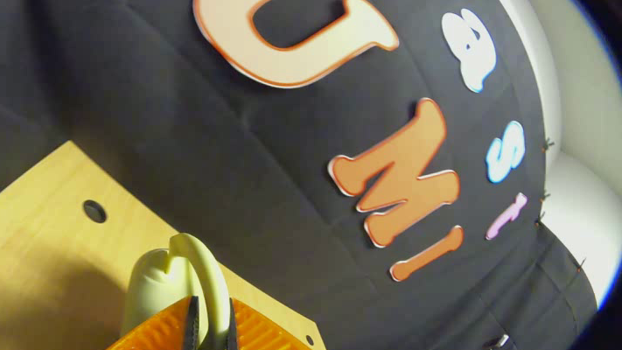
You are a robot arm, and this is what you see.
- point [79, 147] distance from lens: 444 mm.
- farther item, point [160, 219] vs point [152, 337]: Point [160, 219].
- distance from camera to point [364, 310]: 965 mm.
